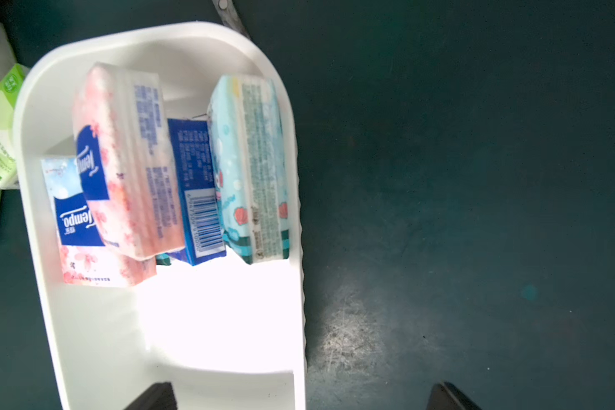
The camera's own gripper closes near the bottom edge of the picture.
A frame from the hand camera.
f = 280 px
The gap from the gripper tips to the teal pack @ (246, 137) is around 100 millimeters.
